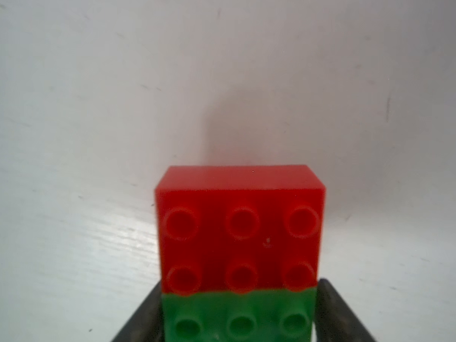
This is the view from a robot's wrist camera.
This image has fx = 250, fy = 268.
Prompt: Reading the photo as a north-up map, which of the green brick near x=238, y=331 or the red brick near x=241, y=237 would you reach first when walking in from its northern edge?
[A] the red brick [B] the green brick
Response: A

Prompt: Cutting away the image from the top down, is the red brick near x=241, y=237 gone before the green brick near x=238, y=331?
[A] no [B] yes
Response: B

